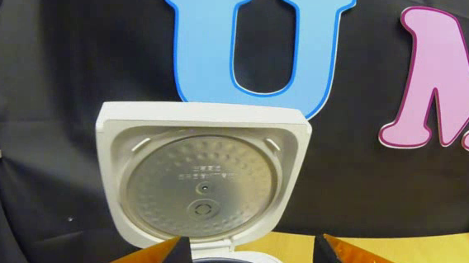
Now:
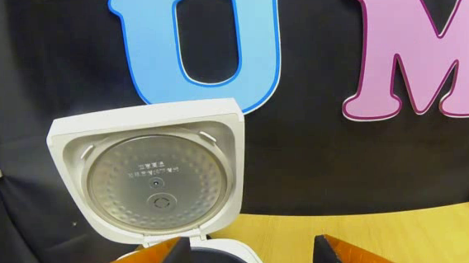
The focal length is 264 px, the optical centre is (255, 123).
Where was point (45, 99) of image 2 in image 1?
[65, 81]
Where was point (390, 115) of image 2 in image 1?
[420, 144]
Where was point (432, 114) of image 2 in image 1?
[454, 147]
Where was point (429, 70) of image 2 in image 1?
[460, 106]
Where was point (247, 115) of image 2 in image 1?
hidden
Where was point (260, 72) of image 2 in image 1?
[310, 89]
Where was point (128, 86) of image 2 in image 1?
[168, 82]
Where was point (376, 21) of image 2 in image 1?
[424, 55]
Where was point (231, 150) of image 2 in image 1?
[289, 161]
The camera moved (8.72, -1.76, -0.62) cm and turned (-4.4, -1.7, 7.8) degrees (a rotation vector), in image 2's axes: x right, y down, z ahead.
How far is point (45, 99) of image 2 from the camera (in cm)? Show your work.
In image 1: (65, 81)
Lens distortion: too large to triangulate
Estimated depth ≈ 50.6 cm
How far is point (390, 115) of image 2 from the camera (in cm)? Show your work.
In image 1: (420, 144)
Lens distortion: too large to triangulate
Estimated depth ≈ 45.4 cm
